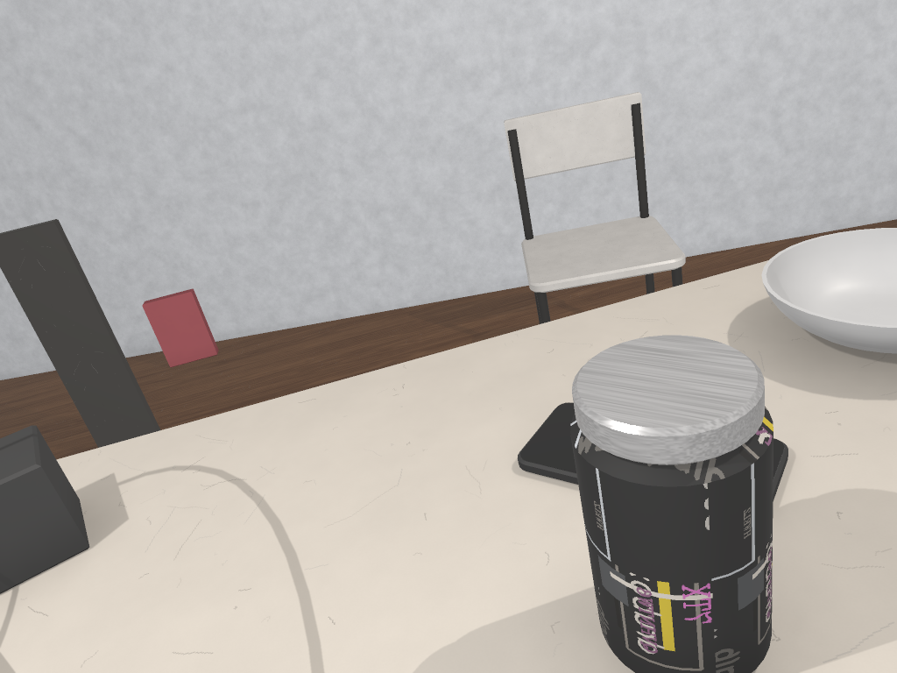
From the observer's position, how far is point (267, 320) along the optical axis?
3.17 m

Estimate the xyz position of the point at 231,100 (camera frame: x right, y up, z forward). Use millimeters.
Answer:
(-885, 963, 2722)

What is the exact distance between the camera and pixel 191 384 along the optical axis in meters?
2.87

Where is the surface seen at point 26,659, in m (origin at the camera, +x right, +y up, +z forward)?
(-0.226, -0.173, 0.358)

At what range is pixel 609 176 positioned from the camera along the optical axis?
2811 mm

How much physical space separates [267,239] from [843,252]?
2.74 meters

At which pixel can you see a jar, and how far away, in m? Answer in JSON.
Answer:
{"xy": [677, 502], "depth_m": 0.219}

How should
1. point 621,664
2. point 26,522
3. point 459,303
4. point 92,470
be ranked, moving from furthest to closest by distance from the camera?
1. point 459,303
2. point 92,470
3. point 26,522
4. point 621,664

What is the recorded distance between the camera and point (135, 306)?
3164 millimetres

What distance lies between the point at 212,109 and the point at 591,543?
2868 millimetres

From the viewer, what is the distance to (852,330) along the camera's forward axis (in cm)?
40.7

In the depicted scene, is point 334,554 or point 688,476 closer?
point 688,476

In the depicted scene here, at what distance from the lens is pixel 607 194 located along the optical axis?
284.6cm

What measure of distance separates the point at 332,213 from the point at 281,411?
8.163 ft

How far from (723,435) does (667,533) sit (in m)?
0.04

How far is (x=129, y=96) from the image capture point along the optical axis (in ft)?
8.96

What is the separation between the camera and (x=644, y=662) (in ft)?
0.87

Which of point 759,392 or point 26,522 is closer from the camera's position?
point 759,392
